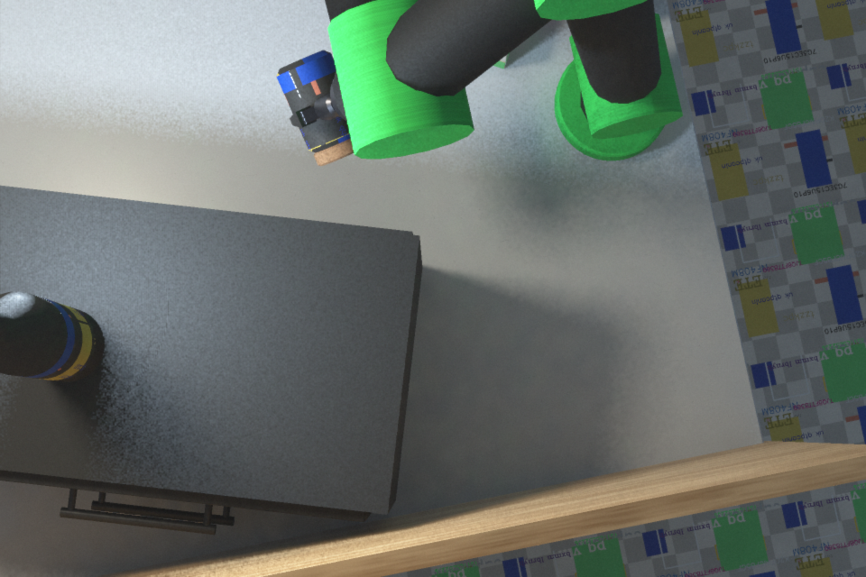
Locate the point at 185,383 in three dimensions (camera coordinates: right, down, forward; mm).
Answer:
(-254, 98, 1490)

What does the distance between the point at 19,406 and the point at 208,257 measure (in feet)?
0.807

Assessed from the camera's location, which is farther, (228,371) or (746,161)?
(746,161)

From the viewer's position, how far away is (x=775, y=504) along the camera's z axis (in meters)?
2.525

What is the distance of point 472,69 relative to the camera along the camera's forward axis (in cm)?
120.1

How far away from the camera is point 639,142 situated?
1.781 meters

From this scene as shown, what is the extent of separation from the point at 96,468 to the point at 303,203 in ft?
1.555

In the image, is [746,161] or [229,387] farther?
[746,161]

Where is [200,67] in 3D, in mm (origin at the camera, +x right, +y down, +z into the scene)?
(-292, -279, 1827)

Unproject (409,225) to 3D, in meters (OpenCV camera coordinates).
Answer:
(-0.030, -0.078, 1.807)

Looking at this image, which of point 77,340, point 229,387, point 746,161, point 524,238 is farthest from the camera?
point 746,161

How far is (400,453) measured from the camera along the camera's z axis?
5.797ft

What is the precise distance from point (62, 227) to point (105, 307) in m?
0.095

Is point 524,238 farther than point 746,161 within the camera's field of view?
No

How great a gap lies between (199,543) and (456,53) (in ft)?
2.724

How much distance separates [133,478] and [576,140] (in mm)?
682

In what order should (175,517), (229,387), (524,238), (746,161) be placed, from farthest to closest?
(746,161) > (524,238) > (175,517) > (229,387)

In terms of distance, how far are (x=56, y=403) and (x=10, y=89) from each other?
1.703 feet

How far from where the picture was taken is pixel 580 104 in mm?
1786

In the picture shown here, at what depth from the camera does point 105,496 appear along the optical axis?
1697 mm

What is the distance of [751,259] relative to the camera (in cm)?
256.7

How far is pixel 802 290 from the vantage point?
2.561m

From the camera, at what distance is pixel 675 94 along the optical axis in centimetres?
163.8
